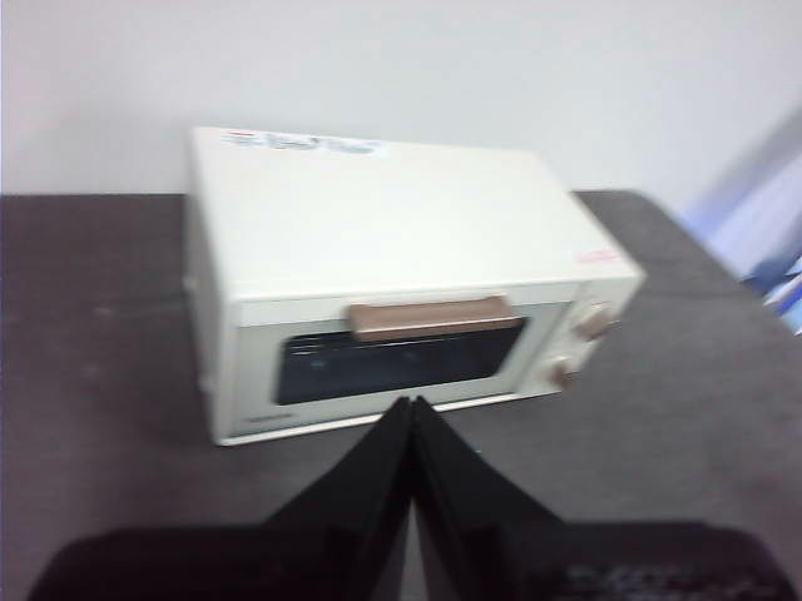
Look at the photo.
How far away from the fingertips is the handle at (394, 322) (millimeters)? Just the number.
287
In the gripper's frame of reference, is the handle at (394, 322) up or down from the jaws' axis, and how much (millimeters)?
down: 86
